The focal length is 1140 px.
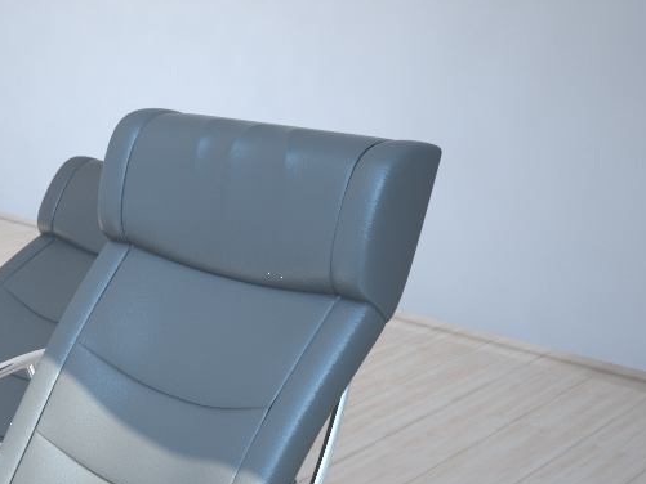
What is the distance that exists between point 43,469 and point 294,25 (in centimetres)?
326

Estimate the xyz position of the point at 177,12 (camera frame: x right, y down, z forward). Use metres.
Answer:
(-0.71, -1.12, 5.57)

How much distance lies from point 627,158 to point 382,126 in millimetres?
1097

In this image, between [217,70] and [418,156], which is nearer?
[418,156]

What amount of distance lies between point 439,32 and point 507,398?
1.50m

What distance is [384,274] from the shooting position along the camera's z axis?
2.02 m

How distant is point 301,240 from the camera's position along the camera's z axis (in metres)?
2.08

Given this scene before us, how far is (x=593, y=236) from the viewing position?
4.40 meters

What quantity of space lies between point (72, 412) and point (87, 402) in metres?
0.04

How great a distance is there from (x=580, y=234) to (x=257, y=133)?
249cm

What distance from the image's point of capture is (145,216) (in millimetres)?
2338

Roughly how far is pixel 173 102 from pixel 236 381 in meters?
3.80

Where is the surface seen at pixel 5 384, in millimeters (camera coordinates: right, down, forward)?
(-858, 385, 3033)

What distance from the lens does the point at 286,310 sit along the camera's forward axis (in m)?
2.12

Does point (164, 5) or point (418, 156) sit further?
point (164, 5)

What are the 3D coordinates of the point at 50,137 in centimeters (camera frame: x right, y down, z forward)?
(-154, -59, 639)

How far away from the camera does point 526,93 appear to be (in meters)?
4.46

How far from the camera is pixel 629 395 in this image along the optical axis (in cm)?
423

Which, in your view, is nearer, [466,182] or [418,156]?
[418,156]

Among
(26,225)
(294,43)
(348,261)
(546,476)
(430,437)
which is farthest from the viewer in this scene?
(26,225)

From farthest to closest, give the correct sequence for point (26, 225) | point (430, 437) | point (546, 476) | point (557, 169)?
point (26, 225) → point (557, 169) → point (430, 437) → point (546, 476)

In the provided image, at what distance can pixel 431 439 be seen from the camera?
3.82m

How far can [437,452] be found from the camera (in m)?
3.73
